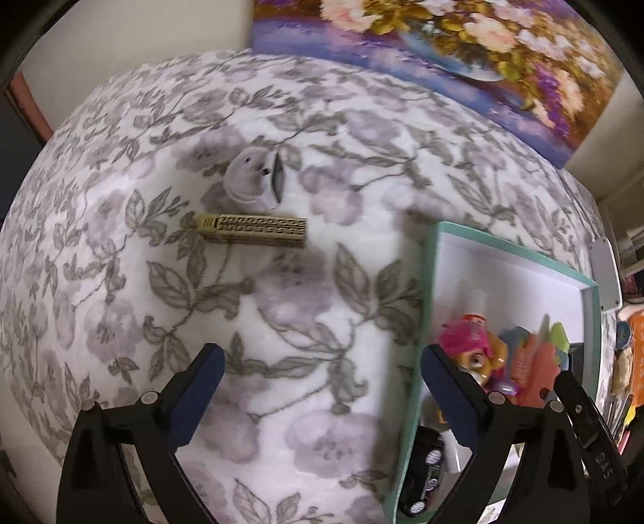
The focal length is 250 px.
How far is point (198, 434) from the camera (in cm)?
13.8
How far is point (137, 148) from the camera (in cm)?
20.8
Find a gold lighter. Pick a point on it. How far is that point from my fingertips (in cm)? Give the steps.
Where the fingertips would meet: at (320, 341), depth ≈ 13.1 cm
Gold lighter: at (222, 228), depth ≈ 16.6 cm
Ahead = object depth - fingertip depth = 16.6 - 13.1 = 3.5 cm
Right of the fingertips ≈ -7.1 cm
Down from the fingertips ≈ -7.0 cm
Straight-line distance = √(ahead² + right² + down²) = √(3.5² + (-7.1)² + (-7.0)²) = 10.6 cm
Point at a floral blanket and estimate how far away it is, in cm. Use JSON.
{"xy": [112, 290], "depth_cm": 16.2}
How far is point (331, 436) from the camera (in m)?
0.147
